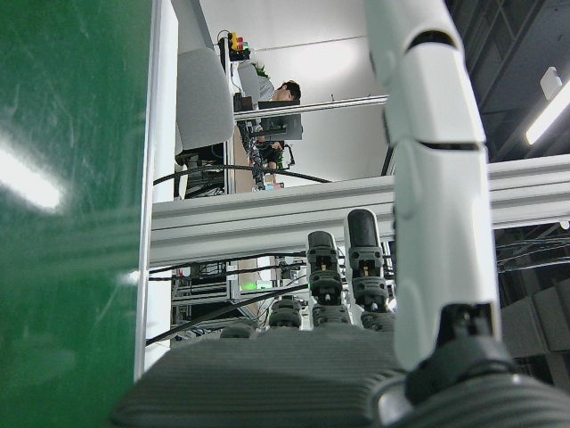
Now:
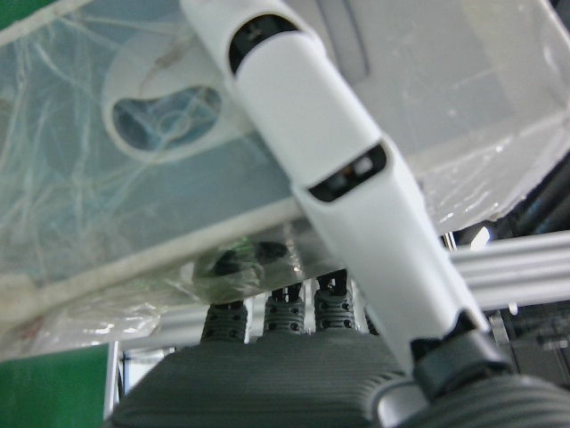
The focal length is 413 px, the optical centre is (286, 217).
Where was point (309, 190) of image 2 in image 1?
moved
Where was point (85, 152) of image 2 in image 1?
out of view
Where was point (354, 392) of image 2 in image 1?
on the gripper
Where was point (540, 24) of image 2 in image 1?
out of view
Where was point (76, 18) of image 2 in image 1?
out of view
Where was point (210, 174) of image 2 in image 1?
out of view
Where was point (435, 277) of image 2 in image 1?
moved
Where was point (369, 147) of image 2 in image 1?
moved
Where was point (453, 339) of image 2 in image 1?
on the gripper
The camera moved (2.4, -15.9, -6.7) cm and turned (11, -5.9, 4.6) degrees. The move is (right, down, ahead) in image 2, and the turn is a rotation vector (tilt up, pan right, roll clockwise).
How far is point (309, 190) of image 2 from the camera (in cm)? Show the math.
Same point in image 1: it moved, so can't triangulate
Depth by eye ≈ 7.7 cm
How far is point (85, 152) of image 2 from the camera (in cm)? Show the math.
Same point in image 1: out of view, so can't triangulate
Depth by eye ≈ 11.3 cm
